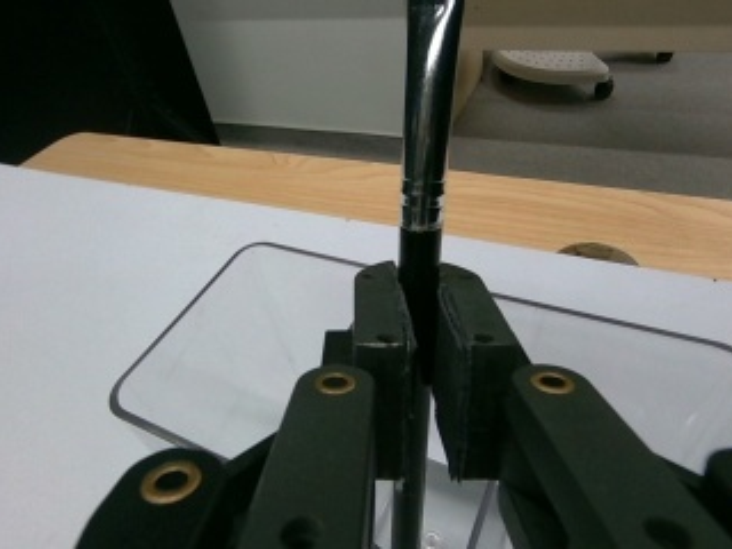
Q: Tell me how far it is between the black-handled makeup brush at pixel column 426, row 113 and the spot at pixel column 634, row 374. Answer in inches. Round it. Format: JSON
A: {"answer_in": 3}
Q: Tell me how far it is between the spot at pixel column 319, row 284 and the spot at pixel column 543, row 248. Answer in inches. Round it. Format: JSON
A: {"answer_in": 8}
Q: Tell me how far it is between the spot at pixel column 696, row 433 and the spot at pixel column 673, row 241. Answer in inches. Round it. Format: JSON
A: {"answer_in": 8}
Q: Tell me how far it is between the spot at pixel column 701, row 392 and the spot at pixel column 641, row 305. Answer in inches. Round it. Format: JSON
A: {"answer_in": 6}
